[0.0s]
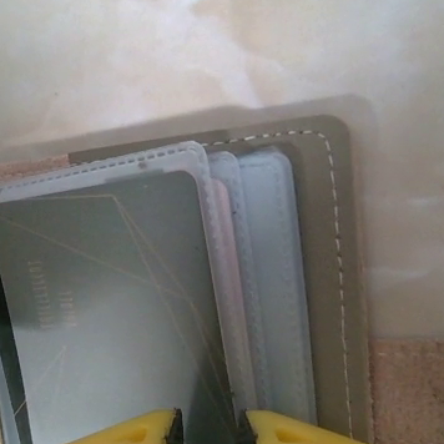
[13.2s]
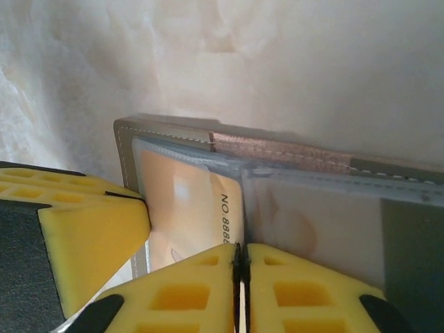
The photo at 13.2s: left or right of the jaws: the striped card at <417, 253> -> Right
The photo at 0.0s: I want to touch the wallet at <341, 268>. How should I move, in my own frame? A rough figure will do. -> Right: 0.02 m, up: 0.03 m, forward: 0.01 m
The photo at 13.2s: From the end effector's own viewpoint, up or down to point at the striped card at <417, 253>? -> Up
